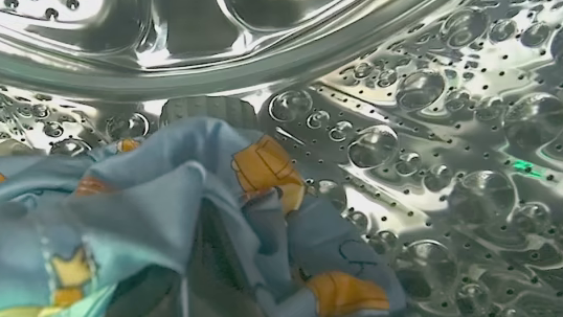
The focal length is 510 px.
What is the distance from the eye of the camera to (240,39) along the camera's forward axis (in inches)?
12.79

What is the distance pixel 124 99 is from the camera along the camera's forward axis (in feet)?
1.04

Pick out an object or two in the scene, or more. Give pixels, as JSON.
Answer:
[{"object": "blue garment", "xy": [46, 242]}]

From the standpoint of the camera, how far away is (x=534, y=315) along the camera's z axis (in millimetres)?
208

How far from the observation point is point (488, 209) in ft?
0.77

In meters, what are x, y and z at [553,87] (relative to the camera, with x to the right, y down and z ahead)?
(0.111, -0.030, 0.240)

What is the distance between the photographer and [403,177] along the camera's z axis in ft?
0.86

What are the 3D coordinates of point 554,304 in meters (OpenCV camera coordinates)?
(0.096, 0.053, 0.208)

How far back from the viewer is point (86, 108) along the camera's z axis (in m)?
0.31

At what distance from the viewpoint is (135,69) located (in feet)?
1.07

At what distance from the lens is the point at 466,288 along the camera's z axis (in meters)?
0.23
